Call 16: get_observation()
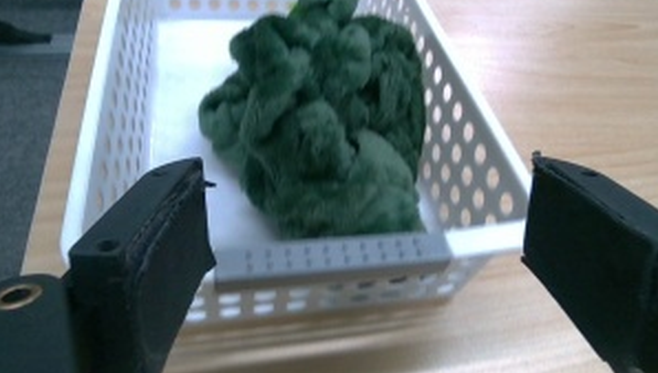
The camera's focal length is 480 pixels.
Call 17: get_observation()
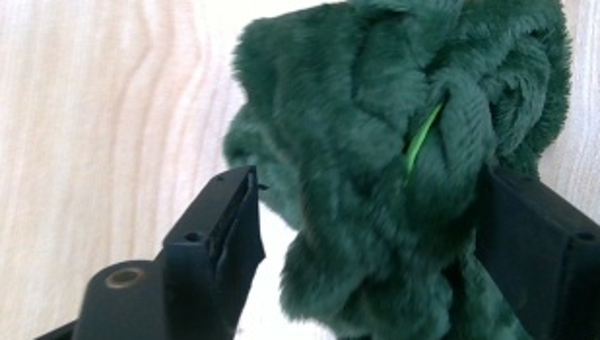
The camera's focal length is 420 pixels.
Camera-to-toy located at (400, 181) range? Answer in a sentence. That's 8.7 cm.
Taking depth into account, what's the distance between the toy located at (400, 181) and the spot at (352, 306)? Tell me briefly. approx 3.0 cm
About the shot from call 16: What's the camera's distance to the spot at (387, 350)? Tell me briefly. About 22.3 cm.
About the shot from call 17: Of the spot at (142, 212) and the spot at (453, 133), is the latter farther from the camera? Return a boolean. False
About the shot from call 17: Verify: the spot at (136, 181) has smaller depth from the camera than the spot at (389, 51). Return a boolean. False
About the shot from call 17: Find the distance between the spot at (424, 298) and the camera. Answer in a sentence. Its depth is about 8.9 cm.
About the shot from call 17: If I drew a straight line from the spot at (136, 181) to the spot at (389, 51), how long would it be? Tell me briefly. Estimated: 14.8 cm.
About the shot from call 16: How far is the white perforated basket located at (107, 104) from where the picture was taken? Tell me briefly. Around 19.5 cm.
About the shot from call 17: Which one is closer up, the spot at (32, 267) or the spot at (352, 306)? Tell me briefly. Closer: the spot at (352, 306)
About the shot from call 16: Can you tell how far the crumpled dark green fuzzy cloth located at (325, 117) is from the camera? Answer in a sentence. It's roughly 19.4 cm from the lens.
